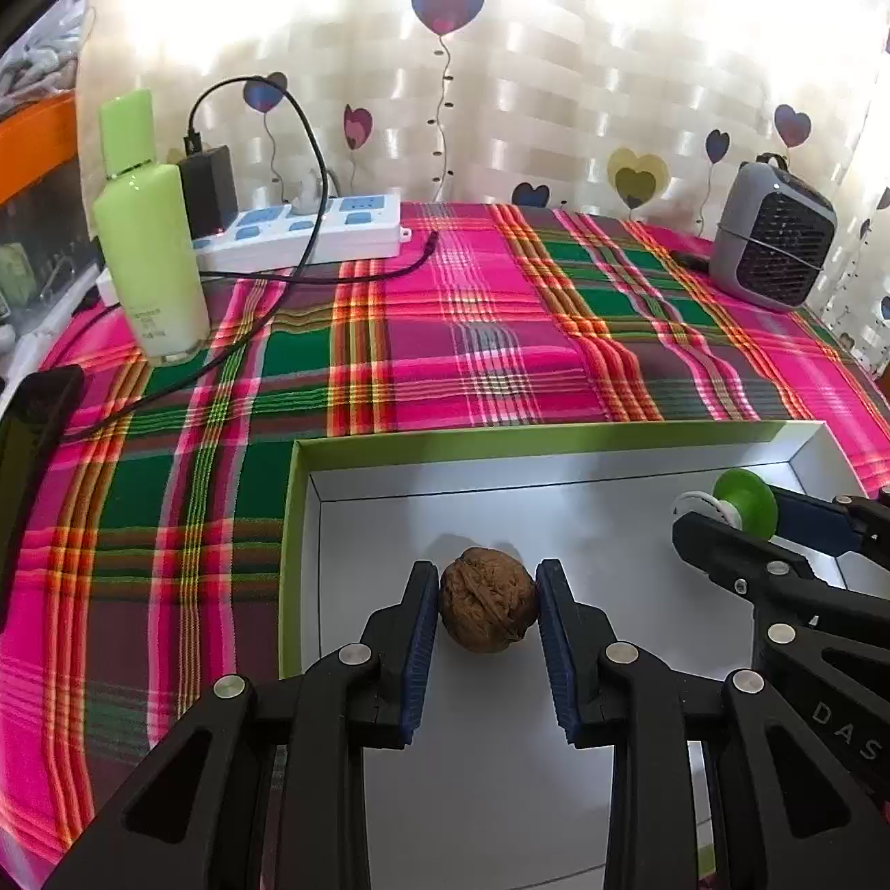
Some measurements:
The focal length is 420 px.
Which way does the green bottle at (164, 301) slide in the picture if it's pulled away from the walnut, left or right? left
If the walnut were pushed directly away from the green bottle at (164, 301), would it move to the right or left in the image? right
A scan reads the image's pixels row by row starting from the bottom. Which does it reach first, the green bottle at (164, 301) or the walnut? the walnut
